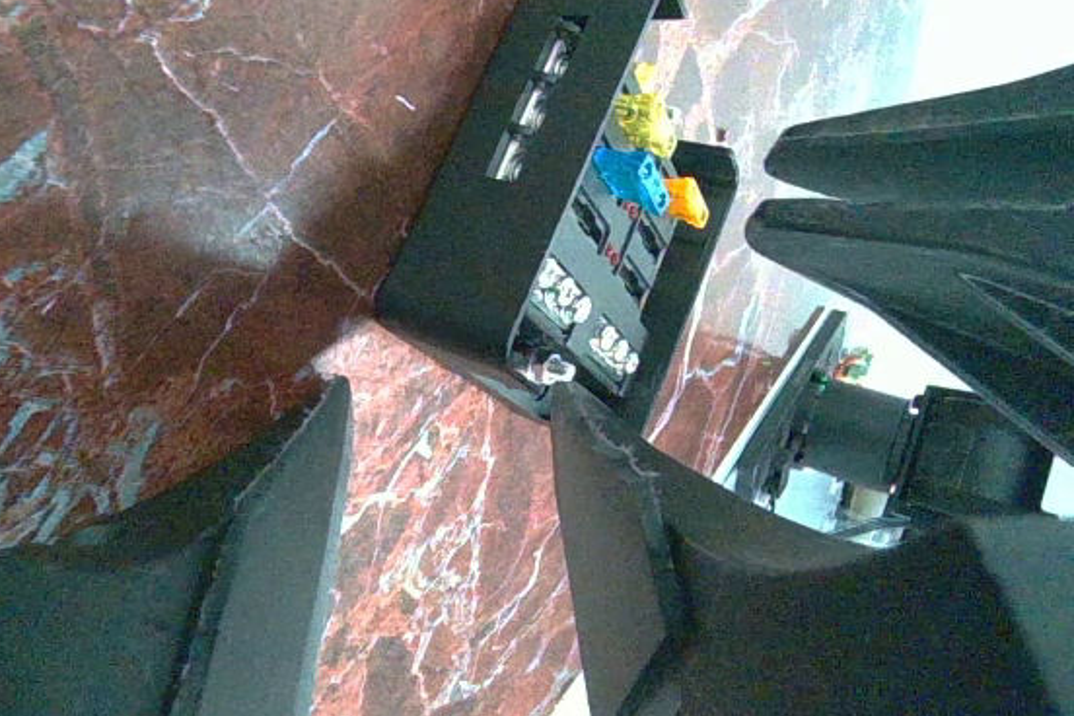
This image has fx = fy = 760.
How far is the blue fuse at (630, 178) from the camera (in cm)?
14.9
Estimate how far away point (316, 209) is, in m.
0.14
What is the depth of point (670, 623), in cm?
7.0
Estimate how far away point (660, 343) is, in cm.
20.3
